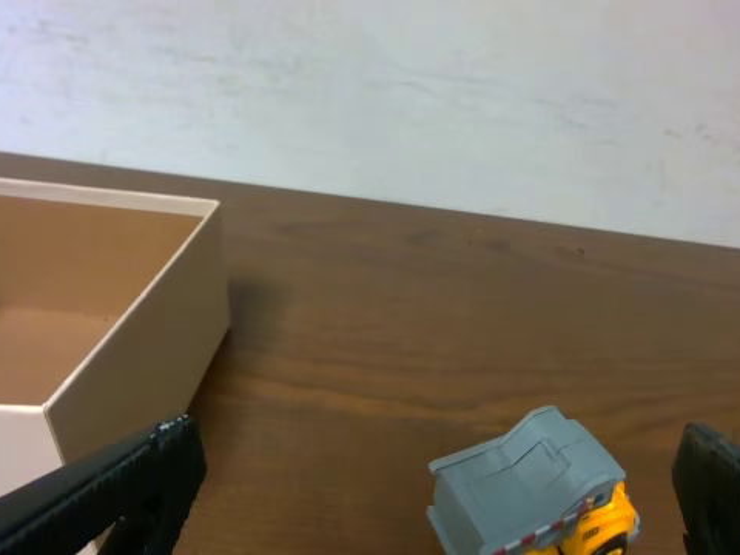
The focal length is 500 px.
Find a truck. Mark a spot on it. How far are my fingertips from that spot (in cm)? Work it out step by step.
Where the fingertips would meet: pixel (430, 459), depth ≈ 9.5 cm
Truck: pixel (531, 495), depth ≈ 21.2 cm
Forward = object depth - fingertip depth = 21.2 - 9.5 = 11.7 cm
Right of the fingertips ≈ 4.2 cm
Down from the fingertips ≈ 5.9 cm
Distance = sqrt(forward^2 + right^2 + down^2) = sqrt(11.7^2 + 4.2^2 + 5.9^2) = 13.8 cm
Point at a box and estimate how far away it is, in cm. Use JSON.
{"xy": [85, 282], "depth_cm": 35.3}
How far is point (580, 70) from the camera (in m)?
0.535
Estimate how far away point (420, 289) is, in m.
0.460
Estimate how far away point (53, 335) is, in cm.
34.6
